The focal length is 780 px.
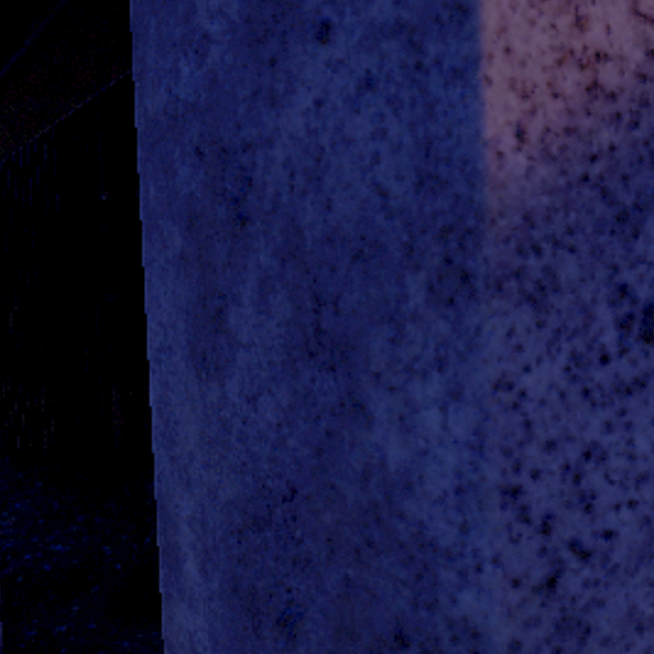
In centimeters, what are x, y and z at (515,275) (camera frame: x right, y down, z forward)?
(12, -4, 55)

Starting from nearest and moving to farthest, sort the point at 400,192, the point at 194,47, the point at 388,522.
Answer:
the point at 400,192, the point at 388,522, the point at 194,47

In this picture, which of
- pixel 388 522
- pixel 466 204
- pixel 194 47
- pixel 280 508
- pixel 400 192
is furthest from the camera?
pixel 194 47

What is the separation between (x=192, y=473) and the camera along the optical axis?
37.0 inches

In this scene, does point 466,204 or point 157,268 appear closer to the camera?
point 466,204

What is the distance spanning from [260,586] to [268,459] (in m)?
0.14

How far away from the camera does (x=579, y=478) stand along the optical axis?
1.94 ft

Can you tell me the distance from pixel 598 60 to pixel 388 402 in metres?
0.30

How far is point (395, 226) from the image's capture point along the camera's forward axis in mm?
603

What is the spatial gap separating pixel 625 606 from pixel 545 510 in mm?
124

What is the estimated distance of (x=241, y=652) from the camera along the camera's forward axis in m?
0.87

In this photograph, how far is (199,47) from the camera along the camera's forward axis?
846 mm

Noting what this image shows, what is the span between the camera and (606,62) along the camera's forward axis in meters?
0.60

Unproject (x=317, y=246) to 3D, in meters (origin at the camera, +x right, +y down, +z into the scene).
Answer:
(-0.01, -0.07, 0.69)

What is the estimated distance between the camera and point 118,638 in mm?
6609

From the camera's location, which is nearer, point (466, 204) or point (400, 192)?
point (466, 204)

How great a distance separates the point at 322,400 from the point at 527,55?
0.33m

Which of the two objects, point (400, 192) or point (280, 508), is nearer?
point (400, 192)

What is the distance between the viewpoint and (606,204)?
60 cm

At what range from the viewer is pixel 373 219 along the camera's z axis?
623mm

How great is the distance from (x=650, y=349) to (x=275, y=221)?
337 mm

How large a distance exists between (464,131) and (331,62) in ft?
0.56

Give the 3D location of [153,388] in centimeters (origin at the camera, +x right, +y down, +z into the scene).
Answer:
(-24, 8, 102)
